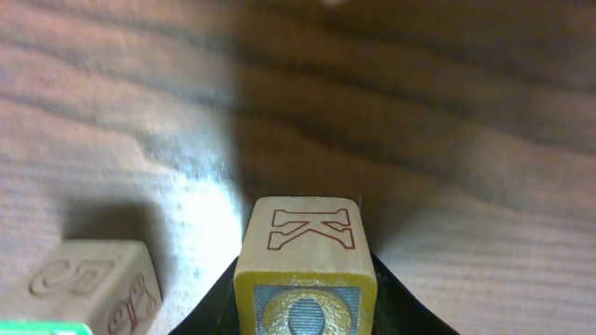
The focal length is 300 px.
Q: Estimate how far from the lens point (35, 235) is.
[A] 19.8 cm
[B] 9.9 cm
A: B
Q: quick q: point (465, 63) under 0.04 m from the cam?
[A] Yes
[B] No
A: B
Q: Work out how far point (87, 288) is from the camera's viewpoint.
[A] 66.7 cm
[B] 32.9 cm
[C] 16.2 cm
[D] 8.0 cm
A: D
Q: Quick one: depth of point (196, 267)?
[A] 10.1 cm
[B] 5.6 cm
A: A
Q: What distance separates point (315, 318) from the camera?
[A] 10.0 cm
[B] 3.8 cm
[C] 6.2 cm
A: C
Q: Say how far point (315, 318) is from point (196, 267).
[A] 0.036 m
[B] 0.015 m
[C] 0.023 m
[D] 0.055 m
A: D
